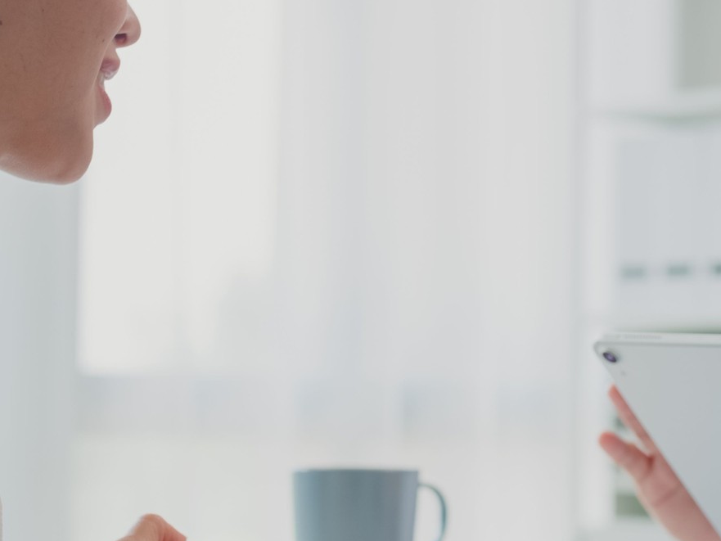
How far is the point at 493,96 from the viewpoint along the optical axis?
3.05 m

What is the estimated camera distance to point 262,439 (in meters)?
2.64

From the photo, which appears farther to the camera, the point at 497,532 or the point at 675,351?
the point at 497,532

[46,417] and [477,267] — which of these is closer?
[46,417]

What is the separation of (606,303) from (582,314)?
28cm

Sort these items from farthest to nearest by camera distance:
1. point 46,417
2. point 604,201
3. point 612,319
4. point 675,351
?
1. point 604,201
2. point 612,319
3. point 46,417
4. point 675,351

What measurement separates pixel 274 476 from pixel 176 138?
2.11 feet

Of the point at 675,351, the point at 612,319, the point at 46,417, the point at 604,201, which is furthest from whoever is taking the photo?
the point at 604,201

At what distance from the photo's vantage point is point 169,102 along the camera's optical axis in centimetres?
251

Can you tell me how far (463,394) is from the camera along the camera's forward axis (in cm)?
294

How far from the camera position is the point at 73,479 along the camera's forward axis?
230 cm

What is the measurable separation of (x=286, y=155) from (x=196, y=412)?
511 millimetres

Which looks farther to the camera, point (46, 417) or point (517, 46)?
point (517, 46)

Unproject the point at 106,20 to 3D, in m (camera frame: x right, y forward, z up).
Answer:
(-0.17, 0.99, 0.17)

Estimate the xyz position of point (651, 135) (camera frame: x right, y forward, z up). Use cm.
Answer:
(56, 270, 26)

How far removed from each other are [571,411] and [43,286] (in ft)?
3.68

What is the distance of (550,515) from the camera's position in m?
3.03

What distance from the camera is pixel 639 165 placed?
2590 mm

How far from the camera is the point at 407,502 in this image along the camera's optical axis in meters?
1.27

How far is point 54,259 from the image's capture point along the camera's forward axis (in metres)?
2.21

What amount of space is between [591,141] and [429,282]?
1.87 ft

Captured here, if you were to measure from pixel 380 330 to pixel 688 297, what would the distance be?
2.05ft

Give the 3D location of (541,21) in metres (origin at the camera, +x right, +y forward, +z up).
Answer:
(0.39, 3.09, 0.54)
